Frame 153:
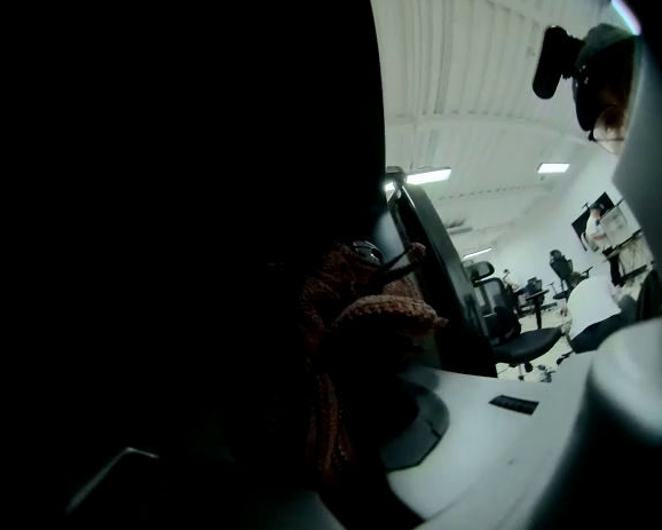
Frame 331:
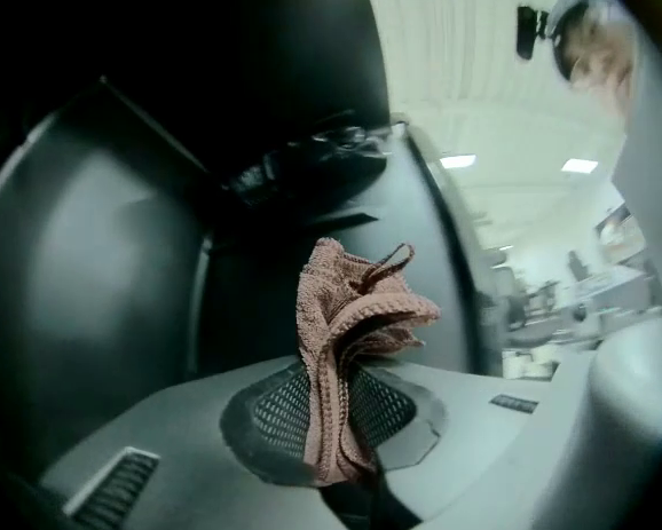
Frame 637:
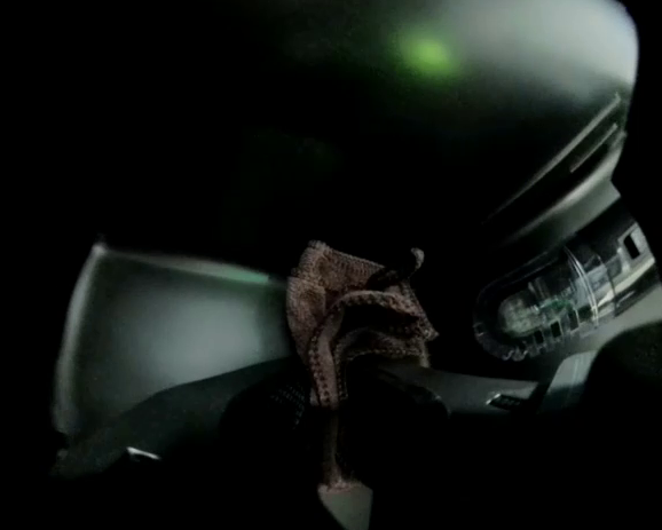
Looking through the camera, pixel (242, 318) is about 0.10 m away.
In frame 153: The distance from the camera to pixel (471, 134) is 1.56 m.
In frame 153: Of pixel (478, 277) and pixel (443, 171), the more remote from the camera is pixel (443, 171).
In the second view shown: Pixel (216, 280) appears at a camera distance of 0.22 m.
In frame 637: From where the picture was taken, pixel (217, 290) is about 0.10 m away.
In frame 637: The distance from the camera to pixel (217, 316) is 0.09 m.
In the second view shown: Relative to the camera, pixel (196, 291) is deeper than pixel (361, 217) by 0.03 m.
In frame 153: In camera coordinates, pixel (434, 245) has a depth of 0.16 m.
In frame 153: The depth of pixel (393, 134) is 1.63 m.
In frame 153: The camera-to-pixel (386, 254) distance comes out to 0.15 m.
